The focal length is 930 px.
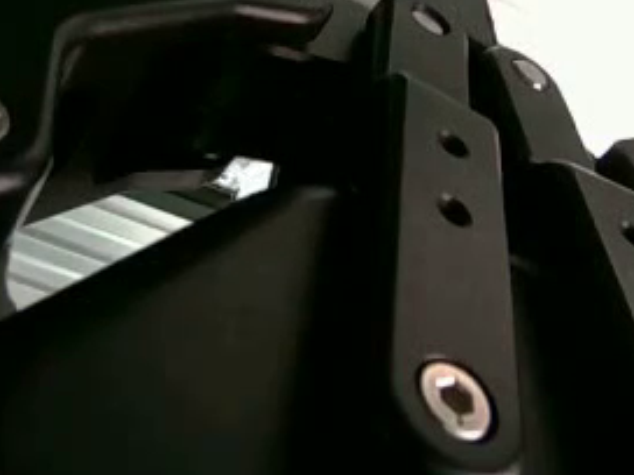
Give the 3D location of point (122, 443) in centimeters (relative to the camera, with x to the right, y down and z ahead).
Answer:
(-1.3, 1.4, 6.5)

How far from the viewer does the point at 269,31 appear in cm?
11.1

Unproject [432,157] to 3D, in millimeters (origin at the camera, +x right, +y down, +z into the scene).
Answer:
(12, -8, 95)

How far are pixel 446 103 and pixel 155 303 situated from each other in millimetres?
46

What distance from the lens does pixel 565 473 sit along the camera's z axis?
0.082 m

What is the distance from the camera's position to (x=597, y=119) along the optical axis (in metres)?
0.419

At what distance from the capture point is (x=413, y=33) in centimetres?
12.0

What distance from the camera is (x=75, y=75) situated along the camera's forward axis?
3.68 inches

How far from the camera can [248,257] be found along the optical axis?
83mm

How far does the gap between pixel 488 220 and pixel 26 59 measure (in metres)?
0.046

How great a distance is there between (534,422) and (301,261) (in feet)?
0.084

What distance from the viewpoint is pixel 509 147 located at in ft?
0.387

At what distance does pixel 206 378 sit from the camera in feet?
0.237

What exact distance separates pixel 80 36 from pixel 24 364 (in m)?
0.038

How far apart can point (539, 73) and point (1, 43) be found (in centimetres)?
8.0

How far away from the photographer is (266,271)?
8.3 cm

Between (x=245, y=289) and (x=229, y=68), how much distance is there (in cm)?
4.1

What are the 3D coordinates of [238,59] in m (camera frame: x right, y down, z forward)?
(-0.010, -0.022, 0.112)
